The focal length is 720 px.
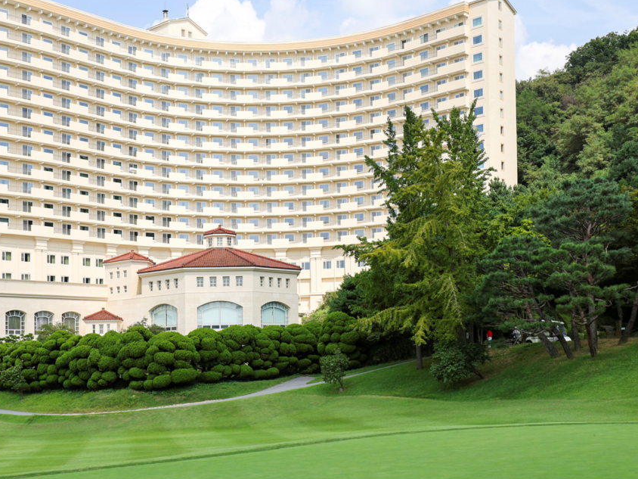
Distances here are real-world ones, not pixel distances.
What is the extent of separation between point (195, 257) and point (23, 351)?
796 inches

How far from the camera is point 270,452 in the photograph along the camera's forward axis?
719 inches

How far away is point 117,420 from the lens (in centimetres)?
3727

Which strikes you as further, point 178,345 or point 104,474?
point 178,345

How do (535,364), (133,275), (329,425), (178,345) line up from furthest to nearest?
1. (133,275)
2. (178,345)
3. (535,364)
4. (329,425)

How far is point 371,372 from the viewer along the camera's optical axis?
47.7 metres

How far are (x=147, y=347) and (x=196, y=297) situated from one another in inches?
706

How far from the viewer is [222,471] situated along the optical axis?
572 inches

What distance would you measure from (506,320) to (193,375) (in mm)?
20510

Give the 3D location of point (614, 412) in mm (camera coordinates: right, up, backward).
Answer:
(10282, -6008, -24970)

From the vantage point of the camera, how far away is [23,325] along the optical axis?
7250 cm

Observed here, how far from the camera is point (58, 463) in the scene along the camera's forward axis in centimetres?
1913

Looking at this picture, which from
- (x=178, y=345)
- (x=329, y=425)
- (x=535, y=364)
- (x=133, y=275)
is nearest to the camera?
(x=329, y=425)

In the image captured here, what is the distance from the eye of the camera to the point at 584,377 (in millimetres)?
33203

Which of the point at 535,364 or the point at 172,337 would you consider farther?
the point at 172,337

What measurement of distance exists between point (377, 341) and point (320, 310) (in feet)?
72.9

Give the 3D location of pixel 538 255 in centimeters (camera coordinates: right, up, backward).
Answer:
(1033, -74, -3370)

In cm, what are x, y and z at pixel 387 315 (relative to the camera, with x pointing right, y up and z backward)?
(386, -424, -4057)

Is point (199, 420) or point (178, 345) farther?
point (178, 345)

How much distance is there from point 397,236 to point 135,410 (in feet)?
57.9

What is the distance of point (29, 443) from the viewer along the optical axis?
27.5 metres

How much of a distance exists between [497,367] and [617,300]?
27.7 feet

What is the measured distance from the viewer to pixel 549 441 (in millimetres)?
16220
